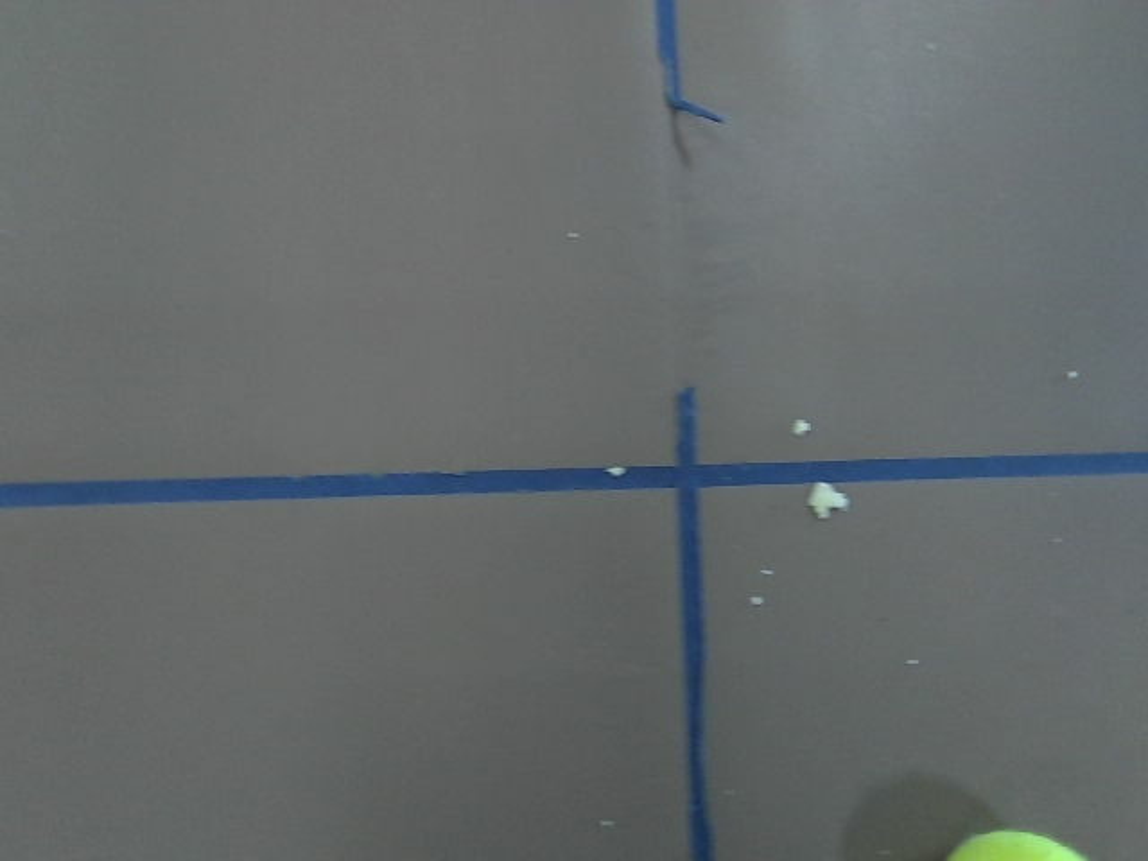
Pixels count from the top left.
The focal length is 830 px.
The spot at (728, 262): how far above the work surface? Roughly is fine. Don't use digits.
zero millimetres
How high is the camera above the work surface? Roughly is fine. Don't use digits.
three hundred fifty-nine millimetres
